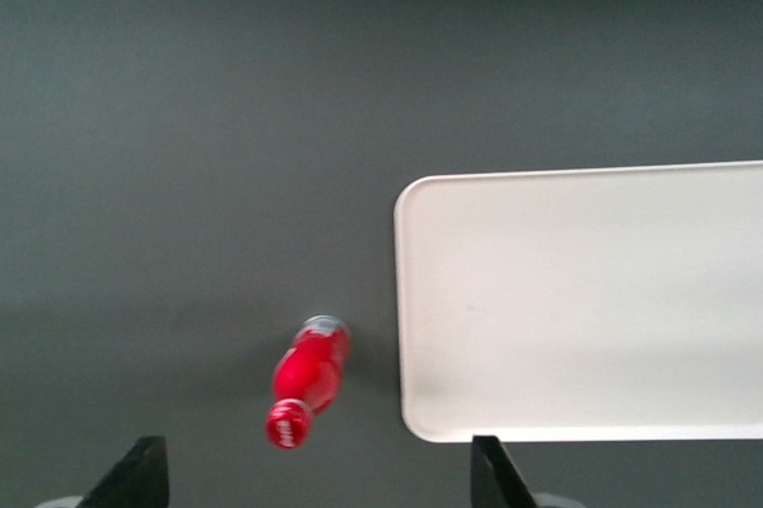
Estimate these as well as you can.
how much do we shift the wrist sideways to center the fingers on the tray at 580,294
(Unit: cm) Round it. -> Close to 23cm right.
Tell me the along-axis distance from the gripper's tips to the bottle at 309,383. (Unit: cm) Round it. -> Approx. 23cm.
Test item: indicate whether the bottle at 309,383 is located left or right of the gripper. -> Left!
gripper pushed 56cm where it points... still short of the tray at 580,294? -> No.
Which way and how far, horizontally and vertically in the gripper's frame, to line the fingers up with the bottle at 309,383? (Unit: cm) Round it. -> It's 2cm left and 7cm down in the gripper's frame.
